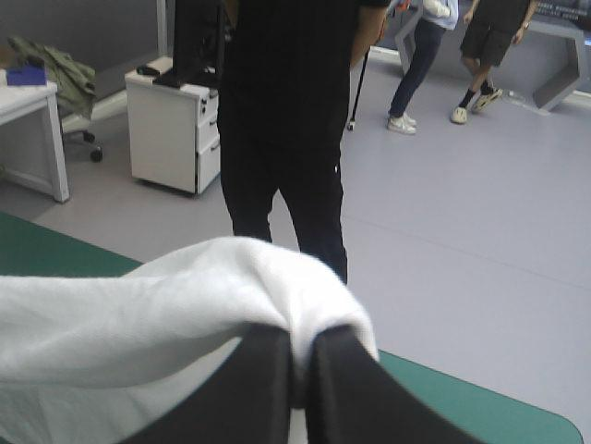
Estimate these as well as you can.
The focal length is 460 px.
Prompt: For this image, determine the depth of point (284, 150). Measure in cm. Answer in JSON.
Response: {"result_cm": 122.0}

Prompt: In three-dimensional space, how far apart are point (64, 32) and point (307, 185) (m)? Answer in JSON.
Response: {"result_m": 2.365}

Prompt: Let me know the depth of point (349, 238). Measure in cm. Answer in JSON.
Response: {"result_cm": 228.8}

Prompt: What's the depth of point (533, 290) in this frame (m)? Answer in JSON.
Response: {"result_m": 2.139}

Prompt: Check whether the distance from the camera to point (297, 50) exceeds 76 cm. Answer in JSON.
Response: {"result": true}

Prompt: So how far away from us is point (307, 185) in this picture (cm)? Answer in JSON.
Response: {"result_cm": 126.9}

